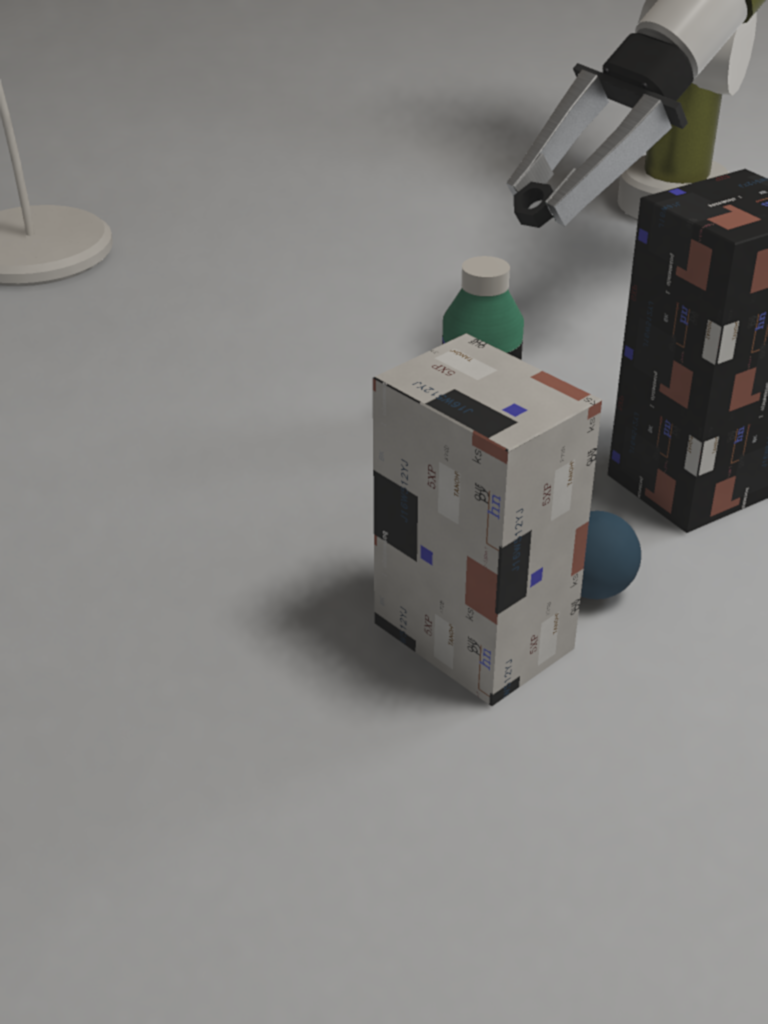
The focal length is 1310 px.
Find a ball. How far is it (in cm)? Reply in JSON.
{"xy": [609, 556], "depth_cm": 71.0}
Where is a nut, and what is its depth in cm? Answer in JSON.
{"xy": [529, 197], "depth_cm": 87.3}
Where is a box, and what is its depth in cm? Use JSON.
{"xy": [696, 353], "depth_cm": 73.2}
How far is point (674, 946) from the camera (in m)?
0.556
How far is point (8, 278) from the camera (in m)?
1.057
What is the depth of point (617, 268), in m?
1.090
